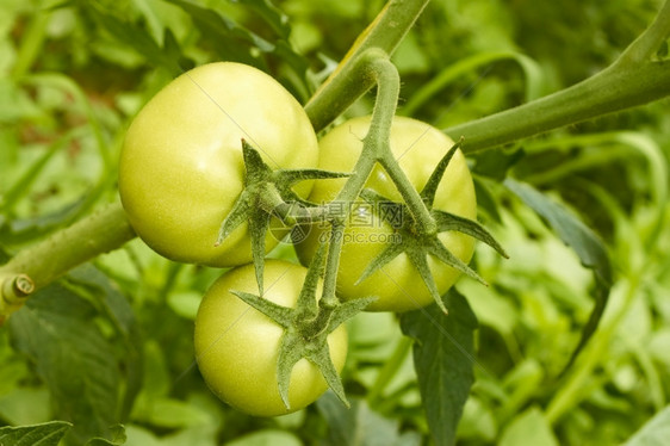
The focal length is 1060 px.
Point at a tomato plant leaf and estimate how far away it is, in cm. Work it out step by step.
Position in the image: (581, 247)
Opposite edges: (523, 183), (602, 314)
Size in pixels = √((602 - 523)² + (314 - 183)²) = 153 px
Real size ≈ 6.1 cm
Distance from the camera = focal length · real size / size in pixels = 1060 · 6.1 / 153 = 42.3 cm
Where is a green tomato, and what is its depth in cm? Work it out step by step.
Position in the image: (208, 158)
Opposite edges: (146, 241), (270, 76)
Size in pixels = √((270 - 146)² + (241 - 76)²) = 206 px
Real size ≈ 6.2 cm
Distance from the camera = focal length · real size / size in pixels = 1060 · 6.2 / 206 = 31.9 cm
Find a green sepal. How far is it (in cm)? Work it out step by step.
Position in the image: (306, 328)
Opposite edges: (289, 408), (320, 246)
Size in pixels = √((320 - 289)² + (408 - 246)²) = 165 px
Real size ≈ 5.0 cm
Distance from the camera = focal length · real size / size in pixels = 1060 · 5.0 / 165 = 32.1 cm
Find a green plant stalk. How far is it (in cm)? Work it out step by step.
Position in the image: (371, 152)
Opposite edges: (326, 304), (388, 56)
Size in pixels = √((388 - 326)² + (304 - 56)²) = 256 px
Real size ≈ 7.5 cm
Distance from the camera = focal length · real size / size in pixels = 1060 · 7.5 / 256 = 31.1 cm
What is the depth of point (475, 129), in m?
0.377
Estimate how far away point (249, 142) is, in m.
0.316
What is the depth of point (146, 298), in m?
0.573
